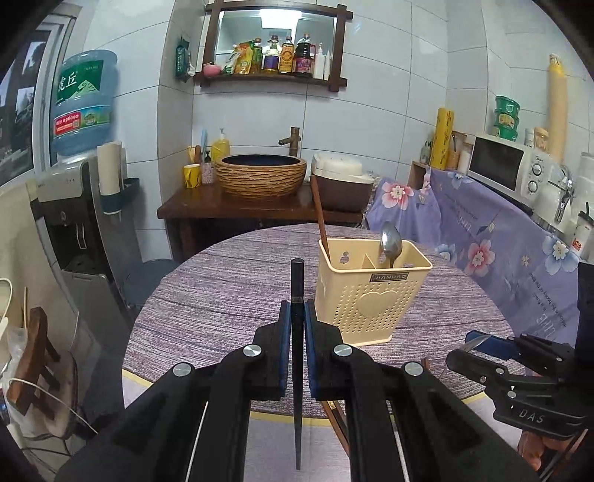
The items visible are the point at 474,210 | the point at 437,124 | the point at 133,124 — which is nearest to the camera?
the point at 133,124

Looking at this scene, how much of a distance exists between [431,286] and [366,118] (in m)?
1.010

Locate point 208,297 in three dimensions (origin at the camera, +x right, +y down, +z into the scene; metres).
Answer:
(-0.164, 0.090, 0.389)

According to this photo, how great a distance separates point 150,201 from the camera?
2.545 ft

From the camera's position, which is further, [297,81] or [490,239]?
[297,81]

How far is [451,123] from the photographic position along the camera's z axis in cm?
88.2

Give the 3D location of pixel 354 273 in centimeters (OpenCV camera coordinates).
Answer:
(6.1, 2.6, 23.9)

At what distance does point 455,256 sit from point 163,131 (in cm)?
133.7

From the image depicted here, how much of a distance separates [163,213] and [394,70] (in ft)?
4.533

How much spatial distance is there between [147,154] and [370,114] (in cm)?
111.5

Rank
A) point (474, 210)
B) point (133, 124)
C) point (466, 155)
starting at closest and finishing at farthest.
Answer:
1. point (133, 124)
2. point (474, 210)
3. point (466, 155)

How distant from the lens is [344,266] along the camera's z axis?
31.6 cm

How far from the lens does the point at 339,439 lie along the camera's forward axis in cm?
19.5

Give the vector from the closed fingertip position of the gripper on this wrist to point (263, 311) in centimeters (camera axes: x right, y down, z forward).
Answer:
(-5.8, 7.2, 24.7)

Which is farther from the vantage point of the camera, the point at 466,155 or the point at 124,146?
the point at 466,155

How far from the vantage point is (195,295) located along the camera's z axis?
39.0 centimetres

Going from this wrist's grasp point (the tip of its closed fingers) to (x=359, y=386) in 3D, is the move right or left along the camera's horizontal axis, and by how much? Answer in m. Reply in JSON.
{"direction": "right", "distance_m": 0.019}

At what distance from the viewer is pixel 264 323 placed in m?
0.356

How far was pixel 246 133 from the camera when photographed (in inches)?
41.52

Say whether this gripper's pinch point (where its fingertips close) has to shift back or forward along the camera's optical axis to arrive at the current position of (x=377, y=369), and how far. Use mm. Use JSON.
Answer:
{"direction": "back", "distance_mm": 65}

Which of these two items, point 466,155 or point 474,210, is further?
point 466,155

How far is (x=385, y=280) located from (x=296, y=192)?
780 mm

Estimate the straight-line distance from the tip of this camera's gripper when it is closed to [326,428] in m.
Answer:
0.202

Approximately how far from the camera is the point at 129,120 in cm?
59.2

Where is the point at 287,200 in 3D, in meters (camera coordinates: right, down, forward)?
(-0.040, -0.188, 0.875)

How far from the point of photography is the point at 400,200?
81.7 cm

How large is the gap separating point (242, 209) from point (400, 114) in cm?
105.2
